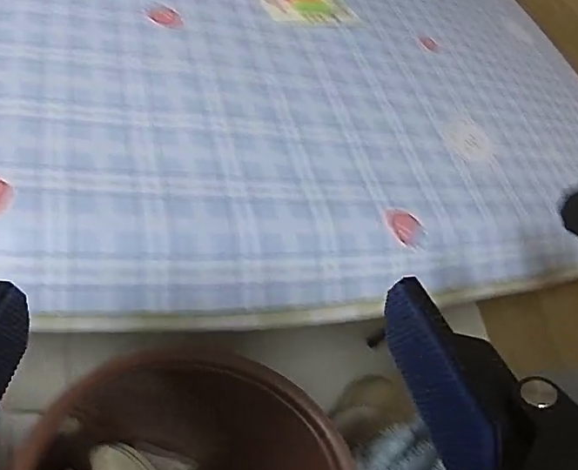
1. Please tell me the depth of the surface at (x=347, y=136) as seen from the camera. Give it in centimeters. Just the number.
37.9
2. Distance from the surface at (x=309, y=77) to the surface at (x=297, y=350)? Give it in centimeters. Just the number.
54.1
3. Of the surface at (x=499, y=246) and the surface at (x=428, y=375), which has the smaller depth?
surface at (x=428, y=375)
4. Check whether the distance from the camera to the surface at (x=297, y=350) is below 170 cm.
Yes
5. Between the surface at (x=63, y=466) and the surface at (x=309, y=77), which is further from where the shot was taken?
surface at (x=63, y=466)
